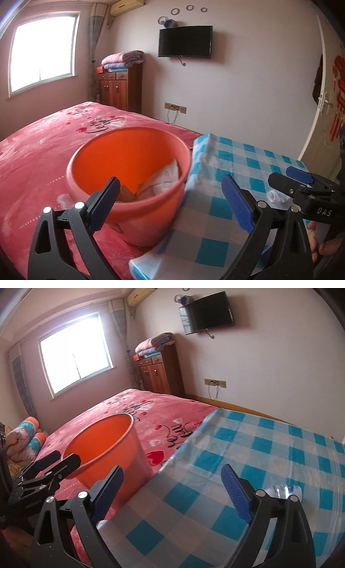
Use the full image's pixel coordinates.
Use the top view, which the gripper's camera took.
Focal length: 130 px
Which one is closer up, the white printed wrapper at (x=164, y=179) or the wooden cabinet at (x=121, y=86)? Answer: white printed wrapper
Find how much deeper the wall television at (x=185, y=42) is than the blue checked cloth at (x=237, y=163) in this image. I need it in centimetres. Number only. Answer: 84.9
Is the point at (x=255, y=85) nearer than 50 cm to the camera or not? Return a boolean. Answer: False
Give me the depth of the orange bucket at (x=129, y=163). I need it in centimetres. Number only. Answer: 31.5
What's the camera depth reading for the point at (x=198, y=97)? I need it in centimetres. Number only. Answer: 158.6
